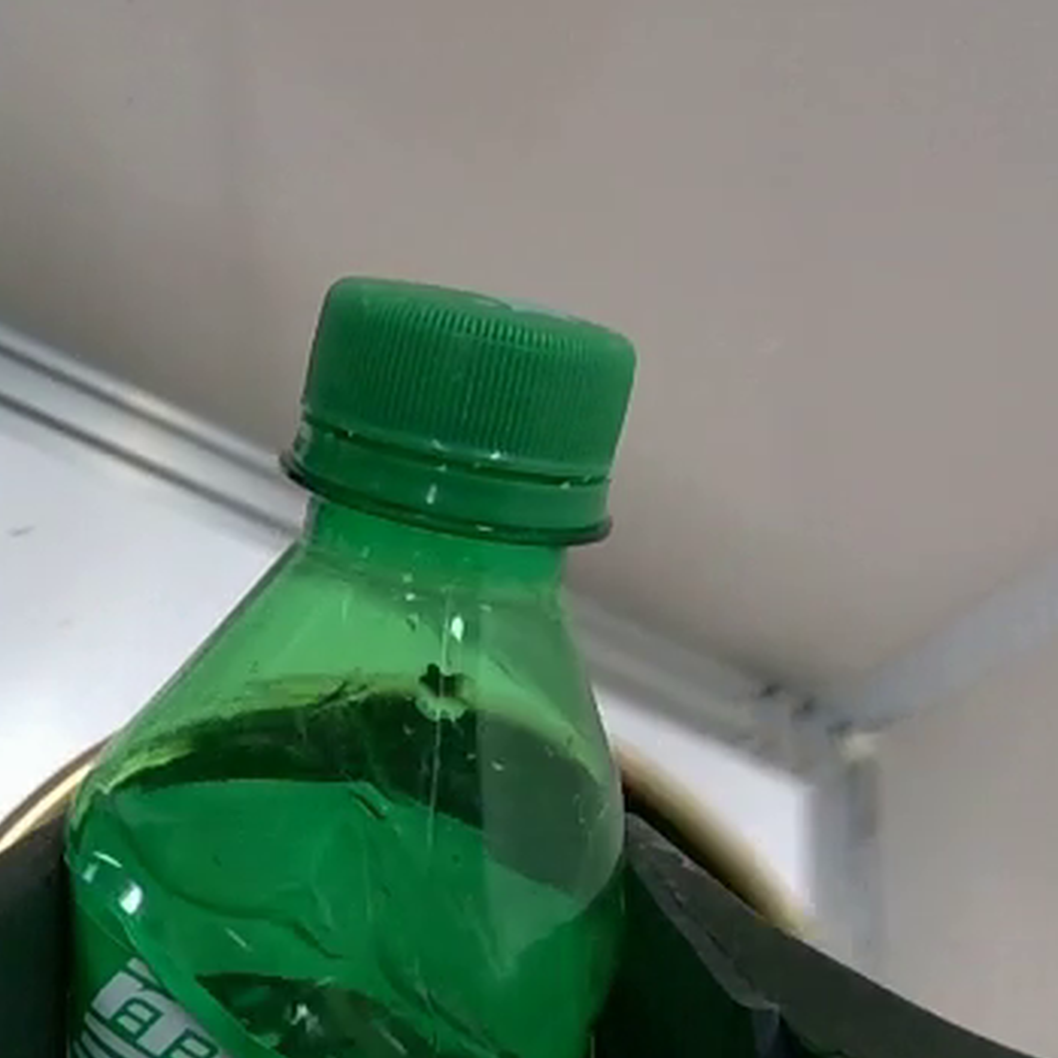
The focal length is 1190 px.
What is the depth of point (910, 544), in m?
0.636
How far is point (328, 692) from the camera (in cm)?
11.0
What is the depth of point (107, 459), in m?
0.583
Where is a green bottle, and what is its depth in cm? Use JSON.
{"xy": [350, 835], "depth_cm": 10.7}
